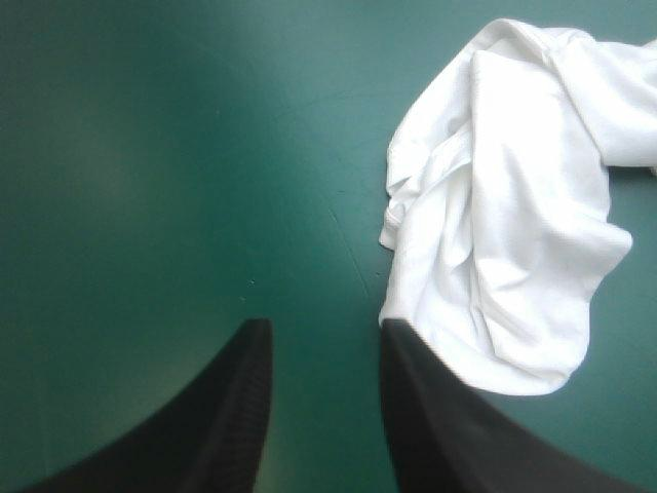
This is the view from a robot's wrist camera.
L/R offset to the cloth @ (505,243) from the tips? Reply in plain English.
Estimate: 11.0 cm right.
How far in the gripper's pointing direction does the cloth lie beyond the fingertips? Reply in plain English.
18.2 cm or so.
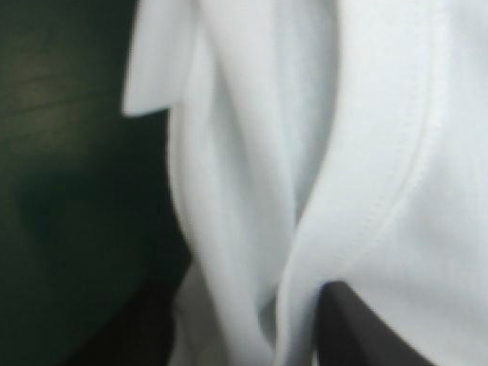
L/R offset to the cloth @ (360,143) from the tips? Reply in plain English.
Estimate: 2.1 cm right.
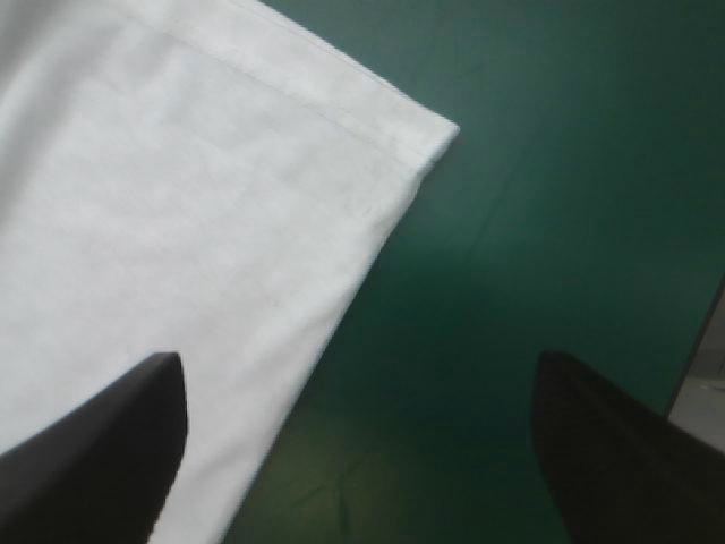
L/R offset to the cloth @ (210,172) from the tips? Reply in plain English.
Estimate: 5.8 cm left.
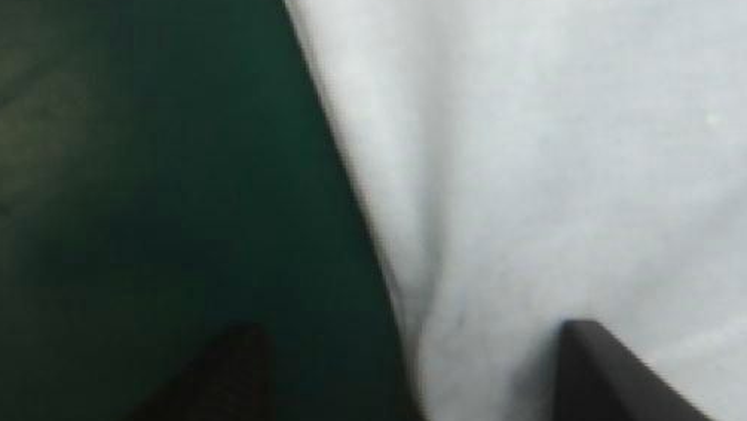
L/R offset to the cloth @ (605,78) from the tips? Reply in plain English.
Estimate: 2.7 cm right.
